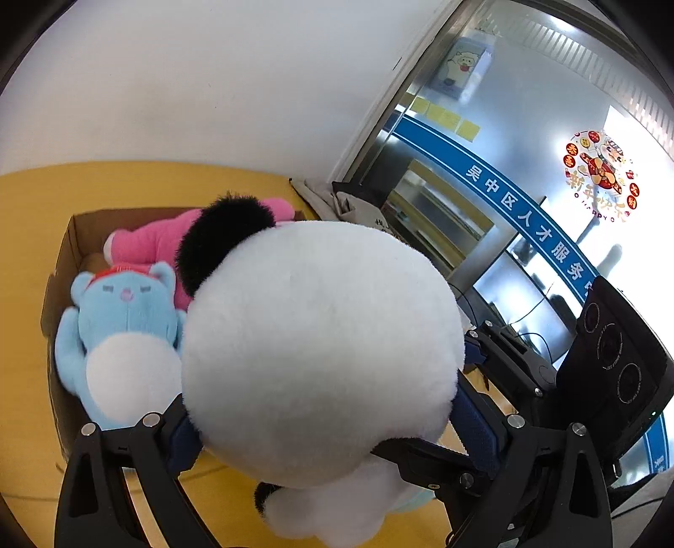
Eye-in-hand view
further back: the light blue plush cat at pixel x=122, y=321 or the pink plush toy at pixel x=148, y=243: The pink plush toy
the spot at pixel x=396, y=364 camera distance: 8.1 cm
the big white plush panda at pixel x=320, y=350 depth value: 7.8 cm
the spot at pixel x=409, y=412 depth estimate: 8.2 cm
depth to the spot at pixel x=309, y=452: 8.0 cm
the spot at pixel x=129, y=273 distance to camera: 21.3 cm
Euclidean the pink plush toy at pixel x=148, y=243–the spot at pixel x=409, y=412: 38.2 cm
